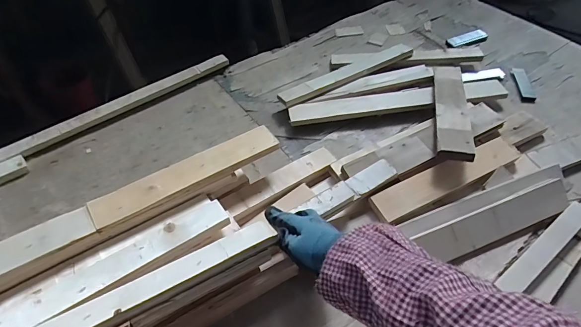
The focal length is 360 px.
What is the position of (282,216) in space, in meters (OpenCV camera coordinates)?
(-0.011, 0.068, 0.465)

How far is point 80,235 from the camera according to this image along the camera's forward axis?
18.24 inches

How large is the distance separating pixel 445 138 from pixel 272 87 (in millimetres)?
395

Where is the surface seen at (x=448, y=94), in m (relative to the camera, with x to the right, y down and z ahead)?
(0.302, -0.132, 0.690)

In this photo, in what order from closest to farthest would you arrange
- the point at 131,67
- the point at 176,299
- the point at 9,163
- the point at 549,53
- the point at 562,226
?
the point at 176,299 → the point at 562,226 → the point at 9,163 → the point at 549,53 → the point at 131,67

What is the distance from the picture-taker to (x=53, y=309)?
0.405 metres

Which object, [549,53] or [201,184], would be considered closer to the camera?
[201,184]

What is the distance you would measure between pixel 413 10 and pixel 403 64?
0.277 meters

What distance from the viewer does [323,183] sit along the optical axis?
0.615m

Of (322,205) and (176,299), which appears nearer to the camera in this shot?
(176,299)

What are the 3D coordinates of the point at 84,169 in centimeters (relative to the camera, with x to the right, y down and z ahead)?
(-38.0, 1.1, 66.4)

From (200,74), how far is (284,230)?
51.6 centimetres

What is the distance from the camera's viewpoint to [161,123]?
742 mm

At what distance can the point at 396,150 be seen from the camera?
0.610 metres

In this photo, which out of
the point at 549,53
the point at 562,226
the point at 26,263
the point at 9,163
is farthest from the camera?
the point at 549,53

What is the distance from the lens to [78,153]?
2.254 ft

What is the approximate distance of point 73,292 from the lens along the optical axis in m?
0.419

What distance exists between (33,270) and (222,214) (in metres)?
0.238

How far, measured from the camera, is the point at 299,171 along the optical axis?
605 mm

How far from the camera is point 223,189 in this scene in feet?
1.855

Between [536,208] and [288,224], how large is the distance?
1.341ft

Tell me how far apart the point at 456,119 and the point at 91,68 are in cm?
159.7

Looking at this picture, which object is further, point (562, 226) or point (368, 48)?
point (368, 48)
